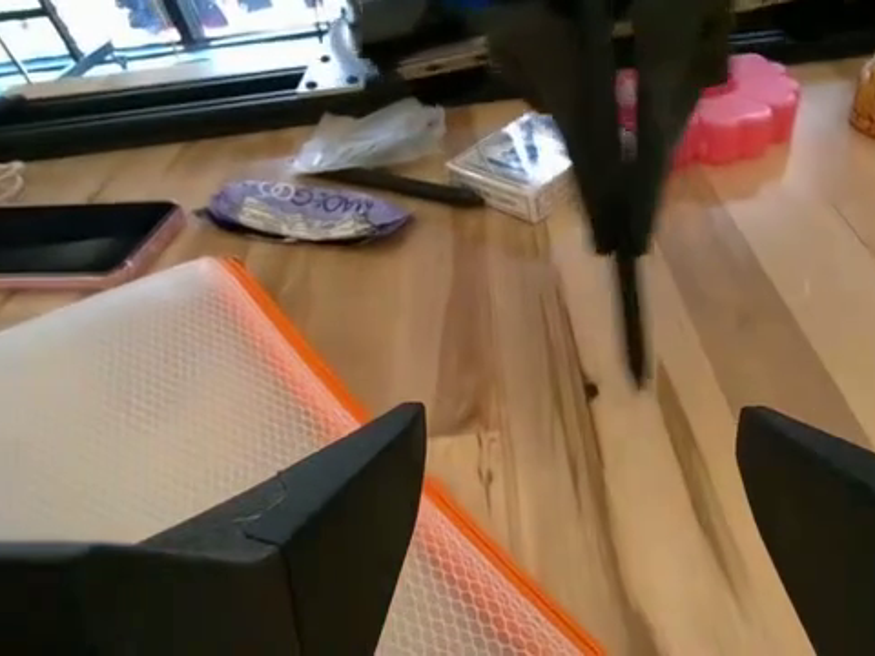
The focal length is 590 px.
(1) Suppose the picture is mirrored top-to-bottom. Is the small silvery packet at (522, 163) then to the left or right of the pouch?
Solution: right
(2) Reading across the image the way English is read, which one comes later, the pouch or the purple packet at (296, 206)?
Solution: the purple packet
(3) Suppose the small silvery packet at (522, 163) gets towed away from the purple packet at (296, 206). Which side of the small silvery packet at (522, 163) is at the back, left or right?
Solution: left
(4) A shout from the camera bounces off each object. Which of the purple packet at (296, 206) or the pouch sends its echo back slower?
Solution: the purple packet
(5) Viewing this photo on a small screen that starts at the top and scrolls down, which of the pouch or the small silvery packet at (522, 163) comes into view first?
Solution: the small silvery packet
